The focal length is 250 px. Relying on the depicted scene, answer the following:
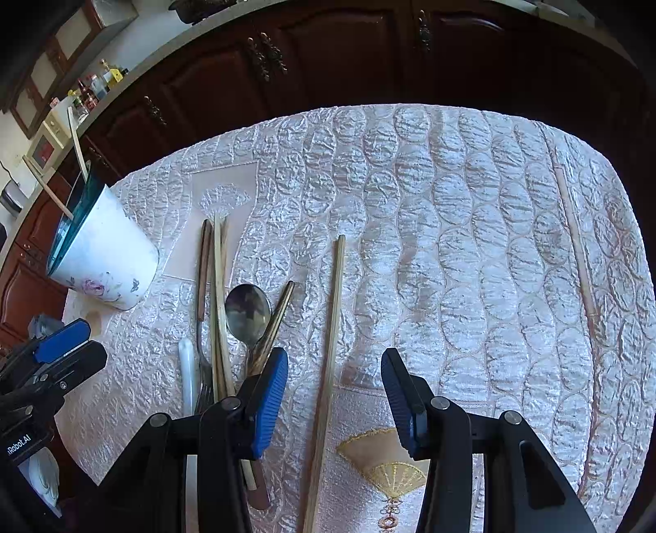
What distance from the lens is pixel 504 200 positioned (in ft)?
0.505

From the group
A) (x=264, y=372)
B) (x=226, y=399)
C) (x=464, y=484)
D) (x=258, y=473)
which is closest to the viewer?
(x=464, y=484)

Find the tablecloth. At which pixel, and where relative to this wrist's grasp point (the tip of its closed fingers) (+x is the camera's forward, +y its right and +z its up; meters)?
[451,205], offset (0.040, 0.091, 0.102)

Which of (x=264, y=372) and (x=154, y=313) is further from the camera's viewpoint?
(x=154, y=313)

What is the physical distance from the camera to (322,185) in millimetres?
204

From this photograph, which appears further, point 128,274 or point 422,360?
point 128,274

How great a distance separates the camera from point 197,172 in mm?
241

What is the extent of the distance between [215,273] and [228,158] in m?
0.131

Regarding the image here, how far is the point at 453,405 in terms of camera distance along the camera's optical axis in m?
0.073

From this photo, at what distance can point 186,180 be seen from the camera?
9.70 inches

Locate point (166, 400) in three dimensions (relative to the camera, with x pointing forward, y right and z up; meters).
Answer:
(0.160, -0.133, -0.089)

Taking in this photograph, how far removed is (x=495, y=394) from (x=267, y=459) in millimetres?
141

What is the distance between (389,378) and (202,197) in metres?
0.263

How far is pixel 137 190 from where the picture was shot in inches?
10.77

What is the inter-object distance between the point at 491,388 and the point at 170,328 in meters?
0.247

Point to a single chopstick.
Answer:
(330, 349)

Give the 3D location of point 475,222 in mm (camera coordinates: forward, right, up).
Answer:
(161, 108, 52)

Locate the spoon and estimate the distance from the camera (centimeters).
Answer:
(247,312), 16.6 centimeters

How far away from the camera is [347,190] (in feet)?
0.652

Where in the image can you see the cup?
[107,263]

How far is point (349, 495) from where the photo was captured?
108 mm
